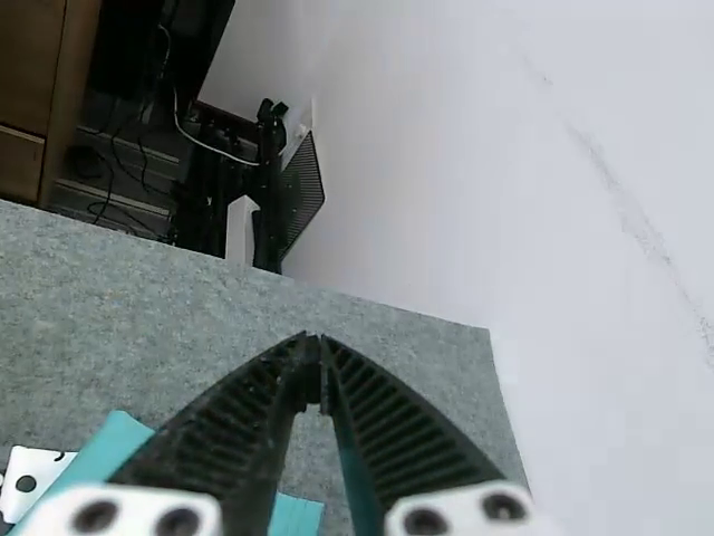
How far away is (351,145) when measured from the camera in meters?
1.03

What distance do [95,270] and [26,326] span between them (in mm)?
70

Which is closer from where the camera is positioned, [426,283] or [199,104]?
[426,283]

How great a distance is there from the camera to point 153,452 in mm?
86

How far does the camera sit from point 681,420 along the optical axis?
15.50 inches

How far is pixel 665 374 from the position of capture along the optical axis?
0.41 metres

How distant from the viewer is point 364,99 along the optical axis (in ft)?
3.33

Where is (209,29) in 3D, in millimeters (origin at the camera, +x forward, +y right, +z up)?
(1405, -390, 639)

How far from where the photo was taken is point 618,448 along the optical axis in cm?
43.5

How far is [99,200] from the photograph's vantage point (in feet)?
4.26

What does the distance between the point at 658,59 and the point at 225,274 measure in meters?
0.44

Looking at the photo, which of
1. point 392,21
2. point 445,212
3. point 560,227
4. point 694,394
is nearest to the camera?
point 694,394

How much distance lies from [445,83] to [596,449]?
0.53 meters

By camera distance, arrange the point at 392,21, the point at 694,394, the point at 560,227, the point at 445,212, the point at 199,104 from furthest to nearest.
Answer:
the point at 199,104 → the point at 392,21 → the point at 445,212 → the point at 560,227 → the point at 694,394

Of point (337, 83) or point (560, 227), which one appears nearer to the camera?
point (560, 227)

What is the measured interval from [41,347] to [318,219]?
2.557ft

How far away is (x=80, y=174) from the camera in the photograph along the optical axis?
1.32 m

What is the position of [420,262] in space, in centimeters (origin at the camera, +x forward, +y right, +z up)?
(74.4, 10.2, -0.2)

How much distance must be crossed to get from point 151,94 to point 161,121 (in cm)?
8.3

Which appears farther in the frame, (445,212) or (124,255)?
(445,212)

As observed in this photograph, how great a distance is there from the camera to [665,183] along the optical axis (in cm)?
43.0

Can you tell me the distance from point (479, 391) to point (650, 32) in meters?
0.38

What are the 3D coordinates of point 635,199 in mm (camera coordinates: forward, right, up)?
(455, 254, 55)
